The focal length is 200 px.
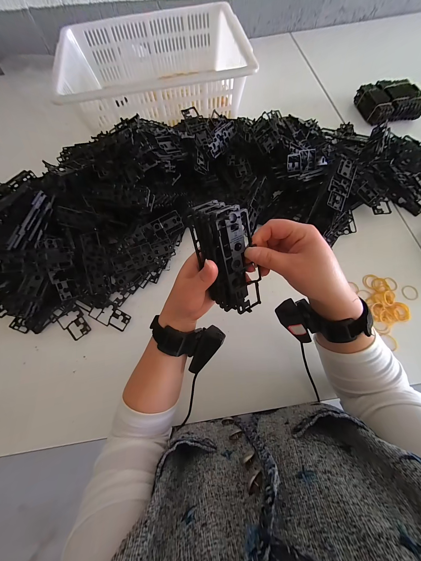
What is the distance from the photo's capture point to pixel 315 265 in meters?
0.198

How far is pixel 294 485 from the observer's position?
0.181m

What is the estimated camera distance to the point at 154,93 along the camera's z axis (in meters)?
0.607

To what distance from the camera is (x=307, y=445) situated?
21.7 cm

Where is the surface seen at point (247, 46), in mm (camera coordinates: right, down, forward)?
(92, -579, 486)

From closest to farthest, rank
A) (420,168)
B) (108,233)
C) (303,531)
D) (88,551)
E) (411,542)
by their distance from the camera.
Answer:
(411,542)
(303,531)
(88,551)
(108,233)
(420,168)

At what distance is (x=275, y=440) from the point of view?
23.7 centimetres

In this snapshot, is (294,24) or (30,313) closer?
(30,313)

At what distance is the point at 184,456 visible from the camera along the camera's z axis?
0.835 ft

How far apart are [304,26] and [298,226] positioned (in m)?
1.138

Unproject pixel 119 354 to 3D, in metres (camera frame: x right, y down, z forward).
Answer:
(-0.215, 0.176, 0.467)

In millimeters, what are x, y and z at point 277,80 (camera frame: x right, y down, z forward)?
(244, -725, 711)

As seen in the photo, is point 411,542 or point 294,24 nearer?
point 411,542

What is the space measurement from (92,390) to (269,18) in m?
1.358

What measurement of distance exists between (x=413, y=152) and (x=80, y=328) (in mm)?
869

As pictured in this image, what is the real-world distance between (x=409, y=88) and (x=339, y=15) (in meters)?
0.538

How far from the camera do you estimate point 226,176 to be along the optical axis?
0.480 metres

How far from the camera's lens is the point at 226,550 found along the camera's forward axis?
14.8cm

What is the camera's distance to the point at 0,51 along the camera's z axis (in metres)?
0.727

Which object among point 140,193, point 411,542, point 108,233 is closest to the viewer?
point 411,542

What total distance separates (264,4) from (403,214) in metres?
0.922

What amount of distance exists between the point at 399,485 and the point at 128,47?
112.6 centimetres

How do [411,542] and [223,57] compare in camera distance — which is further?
[223,57]
